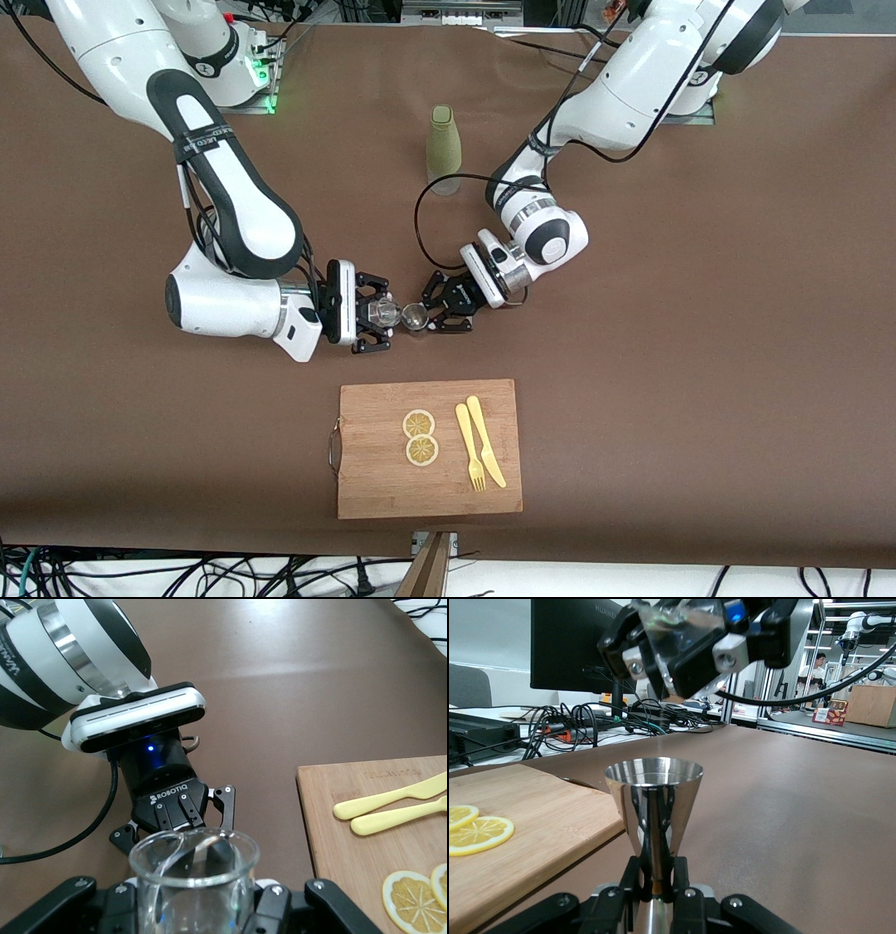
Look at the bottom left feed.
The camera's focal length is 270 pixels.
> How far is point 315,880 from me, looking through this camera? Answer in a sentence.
Point 315,880 sits 11.1cm from the camera.
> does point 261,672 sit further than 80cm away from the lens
no
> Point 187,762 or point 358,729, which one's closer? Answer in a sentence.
Measured from the camera, the closer of point 358,729 and point 187,762 is point 187,762.
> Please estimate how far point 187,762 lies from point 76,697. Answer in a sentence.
A string stretched from point 187,762 to point 76,697 would measure 11.4cm.
